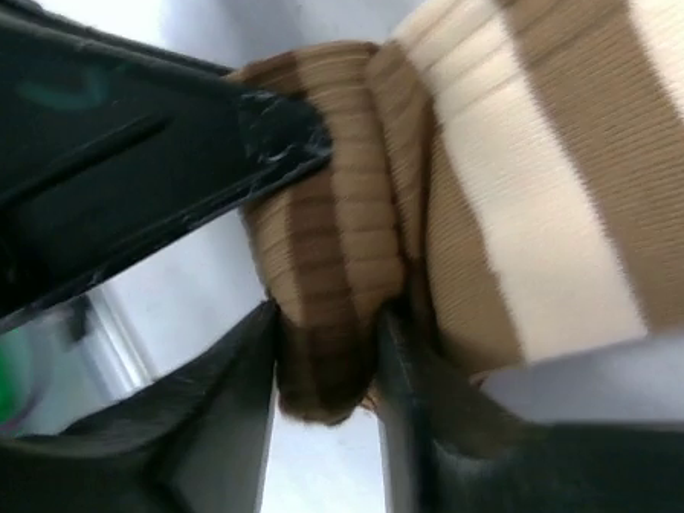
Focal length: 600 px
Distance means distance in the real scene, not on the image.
Query: From the spot at [232, 396], how far is the spot at [642, 303]?
Result: That's roughly 0.072 m.
Query: In this picture, how far from the camera is the spot at [368, 229]?
Result: It's roughly 0.131 m from the lens.
Query: Give me the depth of the spot at [642, 303].
Result: I'd say 0.105 m.
Query: What depth would a depth sensor at the camera report for the spot at [232, 396]?
Result: Depth: 0.089 m.
Query: Distance of the spot at [110, 458] relative to the spot at [437, 293]?
Result: Close to 0.096 m.
Query: does the camera sit more than 0.072 m from the spot at [437, 293]
Yes or no?
Result: yes
Query: From the camera's viewpoint, is the spot at [132, 321] closer in than the spot at [6, 145]? Yes or no?
Result: no
